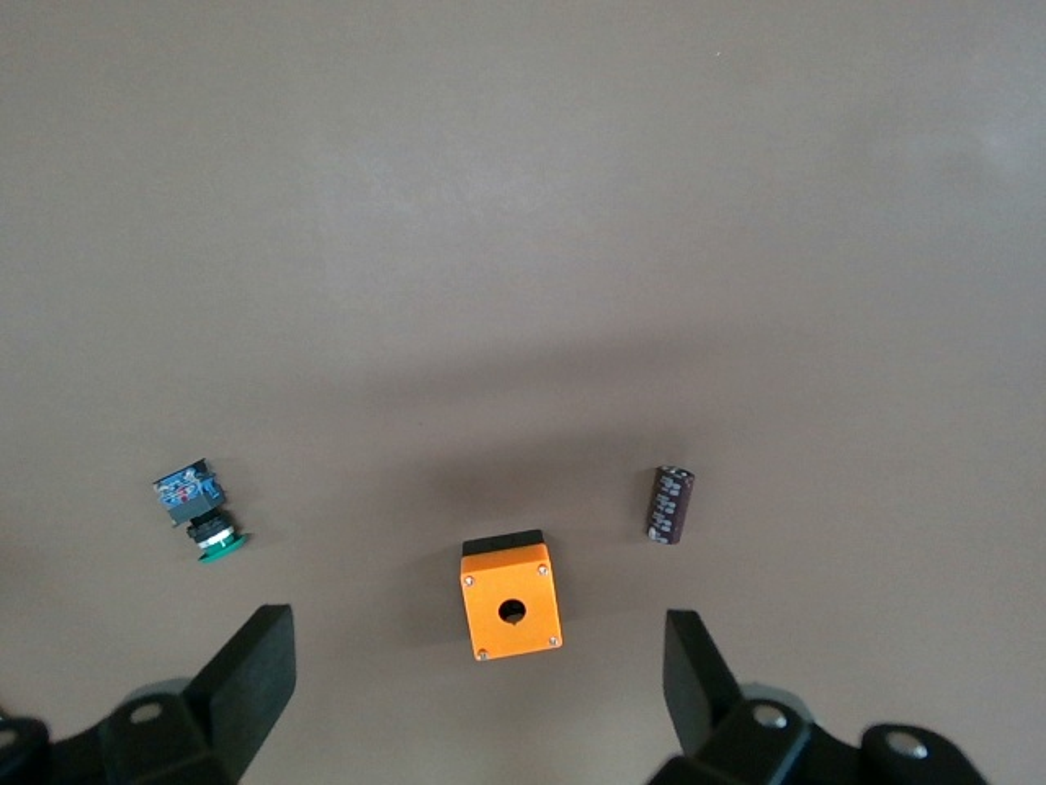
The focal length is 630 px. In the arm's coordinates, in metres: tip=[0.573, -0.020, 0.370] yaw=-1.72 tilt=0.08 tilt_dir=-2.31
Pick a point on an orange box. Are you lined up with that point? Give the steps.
Orange box: at (507, 571)
Where the gripper would land: (479, 394)
Offset right in the image ≈ 0.019 m
Offset up in the image ≈ -0.132 m
Image right, in the arm's axes = (cos(yaw), sin(yaw)) = (cos(-1.72), sin(-1.72)) = (-0.149, -0.989)
Image up, in the arm's axes = (-sin(yaw), cos(yaw)) = (0.989, -0.149)
Move = offset right * image right + offset up * image up = 0.019 * (-0.149, -0.989) + (-0.132) * (0.989, -0.149) = (-0.133, 0.001) m
New position = tip + move = (0.573, -0.020) + (-0.133, 0.001) = (0.440, -0.019) m
Distance to move = sqrt((-0.133)^2 + 0.001^2) = 0.133 m
Lined up (within 0.02 m)? 0.133 >= 0.02, so no
